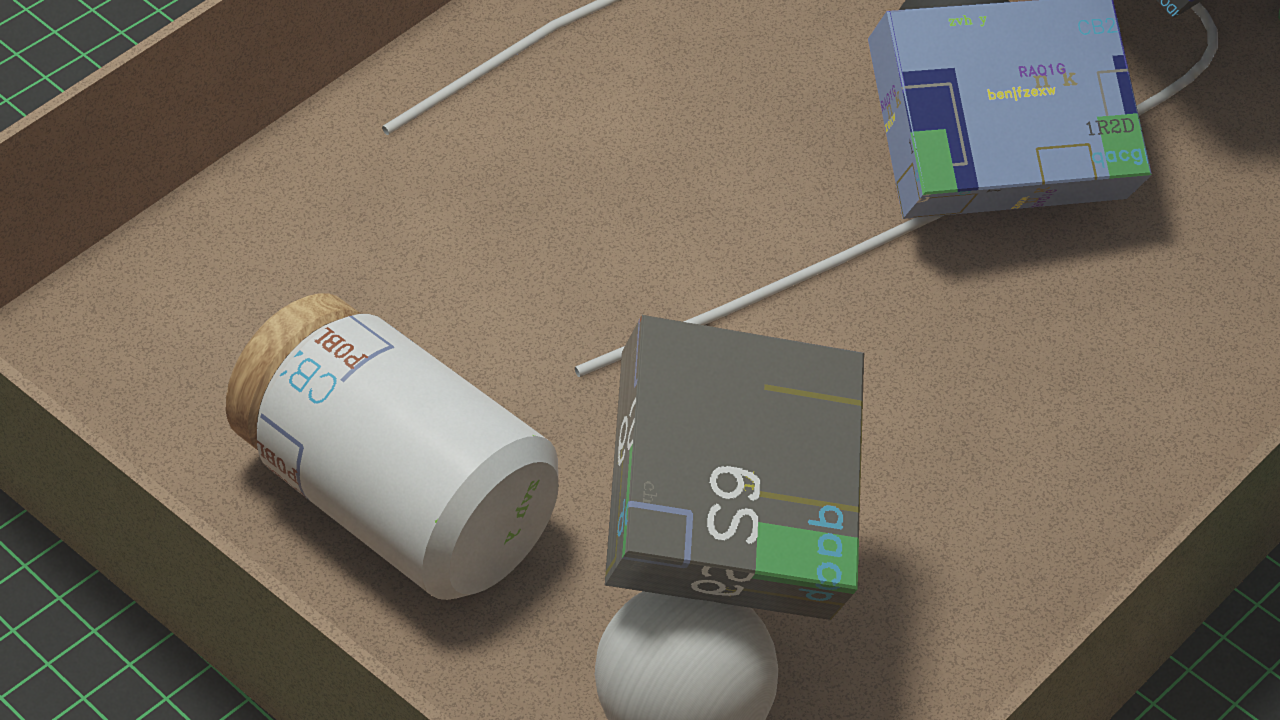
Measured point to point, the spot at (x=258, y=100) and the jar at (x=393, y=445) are 219 mm apart.
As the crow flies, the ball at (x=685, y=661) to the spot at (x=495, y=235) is 243 mm.
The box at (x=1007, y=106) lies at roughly 983 mm from the camera.
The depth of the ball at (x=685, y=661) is 822 mm.
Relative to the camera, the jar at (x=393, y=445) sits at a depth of 869 mm.
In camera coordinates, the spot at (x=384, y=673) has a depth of 795 mm.
